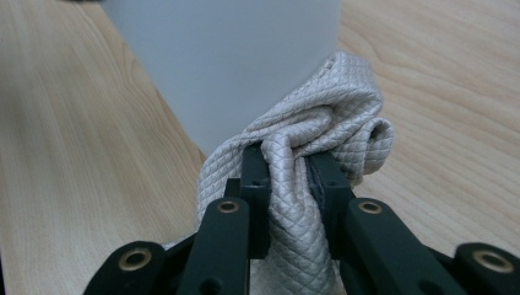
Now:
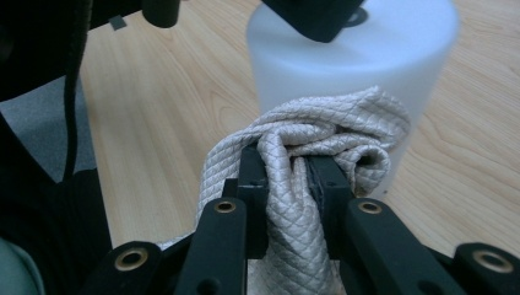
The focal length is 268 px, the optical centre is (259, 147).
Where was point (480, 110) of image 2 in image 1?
[424, 23]
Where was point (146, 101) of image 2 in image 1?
[48, 64]
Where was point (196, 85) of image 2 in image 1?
[107, 38]
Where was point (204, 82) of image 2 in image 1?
[116, 35]
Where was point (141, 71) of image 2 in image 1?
[44, 31]
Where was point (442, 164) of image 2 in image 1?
[380, 88]
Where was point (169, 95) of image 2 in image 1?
[76, 53]
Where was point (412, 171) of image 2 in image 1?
hidden
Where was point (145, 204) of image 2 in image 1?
[39, 181]
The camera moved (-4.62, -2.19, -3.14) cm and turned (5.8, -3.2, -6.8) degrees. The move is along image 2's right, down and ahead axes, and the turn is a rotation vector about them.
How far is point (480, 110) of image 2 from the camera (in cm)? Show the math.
Same point in image 1: (424, 23)
Lens distortion: small
Corrected for the turn = (424, 23) rotated by (-5.8, 3.2, 6.8) degrees = (451, 71)
Disparity in y = 71 - 110 = -39 px
Pixels from centre = 71 - 147 = -76 px
Depth = (focal length · move down - pixels from centre · move ahead) / disparity = (268 · (-2.19) - (-76) · (-3.14)) / (-39) = (-586.92 - 238.64) / (-39) = -825.56 / (-39) = 21.2 cm
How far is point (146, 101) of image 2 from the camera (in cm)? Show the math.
Same point in image 1: (48, 64)
Lens distortion: small
Corrected for the turn = (48, 64) rotated by (-5.8, 3.2, 6.8) degrees = (86, 74)
Disparity in x = 86 - 146 = -60 px
Pixels from centre = 86 - 259 = -173 px
Depth = (focal length · move right - pixels from centre · move ahead) / disparity = (268 · (-4.62) - (-173) · (-3.14)) / (-60) = (-1238.16 - 543.22) / (-60) = -1781.38 / (-60) = 29.7 cm
